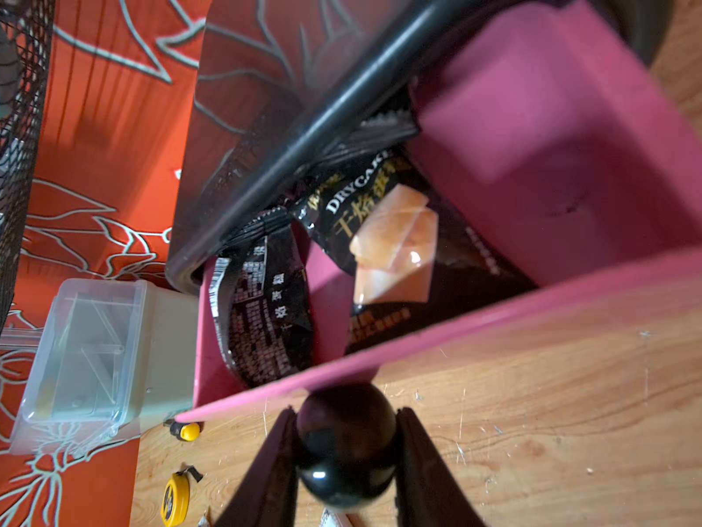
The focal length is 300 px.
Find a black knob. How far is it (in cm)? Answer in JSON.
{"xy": [348, 453], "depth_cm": 7.0}
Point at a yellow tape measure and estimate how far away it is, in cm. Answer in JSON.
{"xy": [175, 498], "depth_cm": 45.1}
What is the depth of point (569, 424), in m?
0.165
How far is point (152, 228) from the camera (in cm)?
49.3
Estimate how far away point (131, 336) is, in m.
0.462
